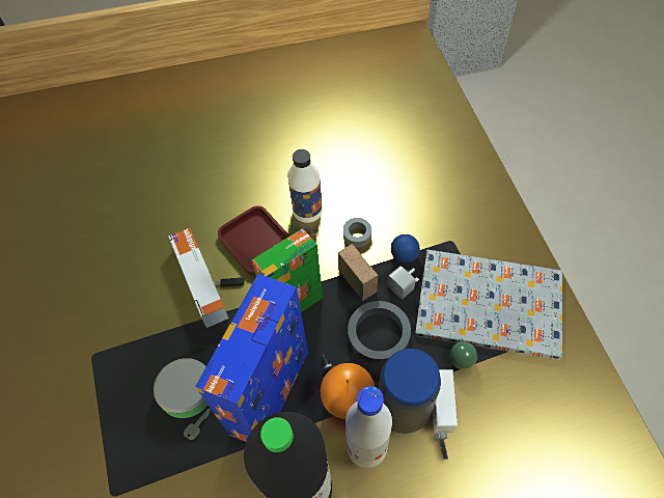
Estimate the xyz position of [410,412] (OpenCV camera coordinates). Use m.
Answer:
(0.105, 0.218, 0.776)

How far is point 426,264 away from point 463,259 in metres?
0.07

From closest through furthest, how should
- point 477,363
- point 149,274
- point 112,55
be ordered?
1. point 477,363
2. point 149,274
3. point 112,55

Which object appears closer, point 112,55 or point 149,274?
point 149,274

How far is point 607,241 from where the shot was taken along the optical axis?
1851 mm

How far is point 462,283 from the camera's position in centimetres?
99.0

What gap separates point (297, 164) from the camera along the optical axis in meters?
0.97

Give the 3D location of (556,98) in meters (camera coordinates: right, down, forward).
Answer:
(0.865, -0.582, 2.198)

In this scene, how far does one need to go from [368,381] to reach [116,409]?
38.8 cm

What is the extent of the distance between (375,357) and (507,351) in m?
0.22

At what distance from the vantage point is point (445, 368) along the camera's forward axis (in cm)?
92.5

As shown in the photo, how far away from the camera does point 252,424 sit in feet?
2.54

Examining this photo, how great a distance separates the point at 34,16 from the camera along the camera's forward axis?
252.5 cm

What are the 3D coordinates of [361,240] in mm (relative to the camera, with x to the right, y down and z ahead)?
(53, -16, 1037)

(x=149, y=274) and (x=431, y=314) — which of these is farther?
(x=149, y=274)

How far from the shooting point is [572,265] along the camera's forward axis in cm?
180.9

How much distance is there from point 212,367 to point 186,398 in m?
0.21

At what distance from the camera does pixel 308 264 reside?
0.88 m

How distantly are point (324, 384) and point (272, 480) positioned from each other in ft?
0.84

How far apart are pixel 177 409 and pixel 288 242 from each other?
0.966 ft

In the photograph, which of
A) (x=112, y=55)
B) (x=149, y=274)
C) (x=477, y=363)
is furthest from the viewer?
(x=112, y=55)

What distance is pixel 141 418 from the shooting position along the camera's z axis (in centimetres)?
90.4
